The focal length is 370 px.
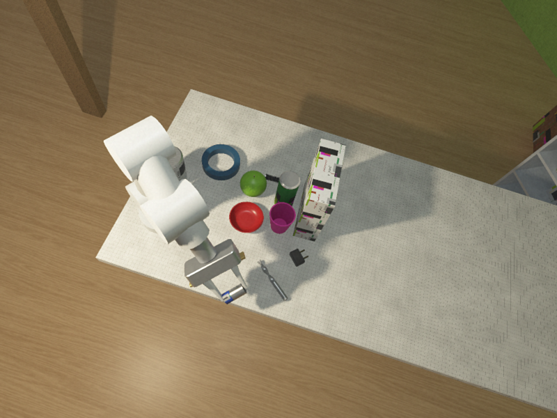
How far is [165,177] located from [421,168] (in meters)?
0.816

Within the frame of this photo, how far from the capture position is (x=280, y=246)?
3.202 feet

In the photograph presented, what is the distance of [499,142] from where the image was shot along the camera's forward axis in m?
2.486

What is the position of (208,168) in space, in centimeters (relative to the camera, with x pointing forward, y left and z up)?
(102.6, 19.6, 11.2)

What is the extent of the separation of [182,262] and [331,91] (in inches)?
76.25

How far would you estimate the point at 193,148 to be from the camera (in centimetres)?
107.7

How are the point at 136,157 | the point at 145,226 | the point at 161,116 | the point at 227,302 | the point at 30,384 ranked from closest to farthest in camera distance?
the point at 136,157, the point at 227,302, the point at 145,226, the point at 30,384, the point at 161,116

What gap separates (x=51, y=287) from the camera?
5.723 ft

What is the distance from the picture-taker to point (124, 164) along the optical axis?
2.060 ft

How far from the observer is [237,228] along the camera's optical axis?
97.0cm

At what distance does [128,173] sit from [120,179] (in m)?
1.517

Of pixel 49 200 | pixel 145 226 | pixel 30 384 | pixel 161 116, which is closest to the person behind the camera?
pixel 145 226

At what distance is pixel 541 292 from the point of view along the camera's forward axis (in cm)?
100.6

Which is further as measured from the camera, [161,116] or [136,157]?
[161,116]

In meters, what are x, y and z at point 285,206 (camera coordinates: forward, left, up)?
(0.957, -0.019, 0.006)

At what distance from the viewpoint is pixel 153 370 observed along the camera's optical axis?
5.388 ft

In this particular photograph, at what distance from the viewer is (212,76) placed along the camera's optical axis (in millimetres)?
2439

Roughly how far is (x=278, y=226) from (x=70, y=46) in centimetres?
153.2

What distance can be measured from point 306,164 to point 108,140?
1.971 ft

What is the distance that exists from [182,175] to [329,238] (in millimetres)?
433

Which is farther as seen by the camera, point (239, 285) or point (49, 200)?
point (49, 200)

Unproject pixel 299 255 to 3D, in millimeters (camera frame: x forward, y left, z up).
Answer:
(951, -53, -120)
